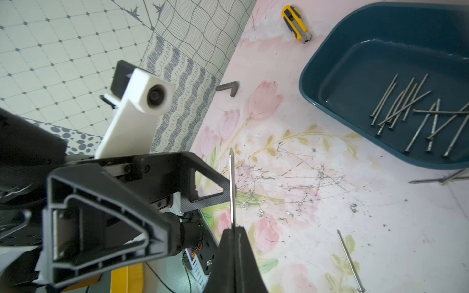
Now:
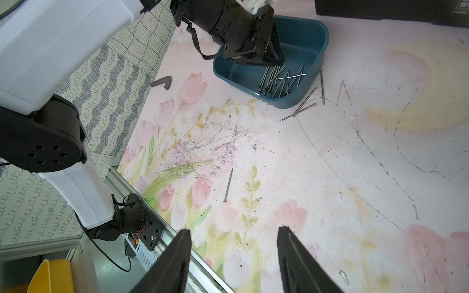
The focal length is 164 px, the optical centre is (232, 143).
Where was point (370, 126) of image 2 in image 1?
out of view
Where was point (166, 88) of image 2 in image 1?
[232, 95]
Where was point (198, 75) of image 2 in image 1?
[271, 84]
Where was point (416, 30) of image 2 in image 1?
out of view
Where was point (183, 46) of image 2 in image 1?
[254, 45]
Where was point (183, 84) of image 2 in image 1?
[252, 93]
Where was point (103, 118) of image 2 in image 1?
[171, 122]
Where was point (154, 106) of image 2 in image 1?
[218, 114]
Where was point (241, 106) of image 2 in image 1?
[334, 139]
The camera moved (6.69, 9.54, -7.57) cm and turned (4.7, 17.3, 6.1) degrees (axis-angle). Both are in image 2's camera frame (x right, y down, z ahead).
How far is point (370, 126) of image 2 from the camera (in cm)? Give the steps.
Match in image 1: out of view, so can't triangulate
Depth: about 27.9 cm
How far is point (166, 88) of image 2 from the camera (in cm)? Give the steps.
Match in image 1: (232, 95)
Lens distortion: small
Corrected for the turn = (232, 95) rotated by (-4.7, -17.3, -6.1) degrees = (177, 110)
Disparity in y = 110 - 88 = 22 px
Pixels from centre = 110 - 143 = -33 px
Depth = (focal length * move down - pixels from centre * move ahead) / disparity = (164 * 9.54 - (-33) * (-7.57)) / 22 = (1564.56 - 249.81) / 22 = 1314.75 / 22 = 59.8 cm
